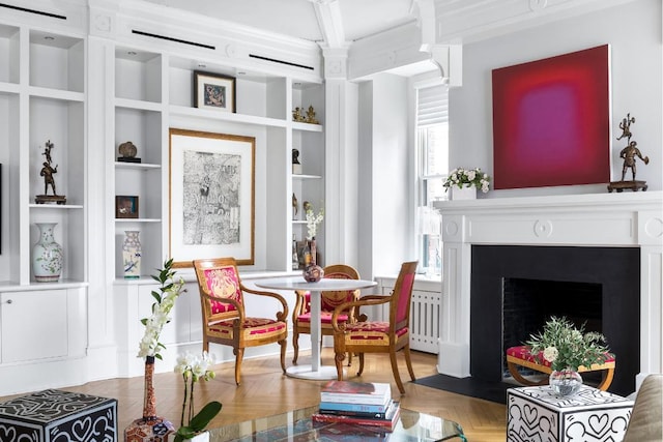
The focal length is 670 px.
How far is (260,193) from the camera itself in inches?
266

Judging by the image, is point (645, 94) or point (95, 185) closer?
point (645, 94)

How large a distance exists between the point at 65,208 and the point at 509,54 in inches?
148

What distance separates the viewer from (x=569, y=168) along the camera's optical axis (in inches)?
185

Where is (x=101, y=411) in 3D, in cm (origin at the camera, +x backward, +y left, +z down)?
(-281, 97, 80)

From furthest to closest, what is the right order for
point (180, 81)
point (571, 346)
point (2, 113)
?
point (180, 81), point (2, 113), point (571, 346)

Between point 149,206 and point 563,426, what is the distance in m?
4.06

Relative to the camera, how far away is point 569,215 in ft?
15.1

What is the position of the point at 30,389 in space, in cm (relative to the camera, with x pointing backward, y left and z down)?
(-494, 222, 125)

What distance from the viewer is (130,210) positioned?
573 centimetres

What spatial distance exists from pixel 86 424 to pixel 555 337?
217 cm

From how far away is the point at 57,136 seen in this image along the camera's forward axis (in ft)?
18.2

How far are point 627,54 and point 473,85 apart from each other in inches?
49.4

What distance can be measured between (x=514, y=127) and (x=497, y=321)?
1.48 metres

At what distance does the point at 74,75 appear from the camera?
5.45 m

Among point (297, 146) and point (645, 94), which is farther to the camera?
point (297, 146)

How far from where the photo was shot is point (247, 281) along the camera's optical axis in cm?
616

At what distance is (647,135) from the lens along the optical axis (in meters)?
4.33

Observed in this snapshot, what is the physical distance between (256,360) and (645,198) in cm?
356

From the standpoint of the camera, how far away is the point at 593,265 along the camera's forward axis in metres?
4.52

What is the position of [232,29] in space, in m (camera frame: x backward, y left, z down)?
(-6.14, 0.91, -1.76)

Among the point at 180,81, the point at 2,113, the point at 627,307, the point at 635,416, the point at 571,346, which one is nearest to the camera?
the point at 635,416

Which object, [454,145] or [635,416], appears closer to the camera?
[635,416]
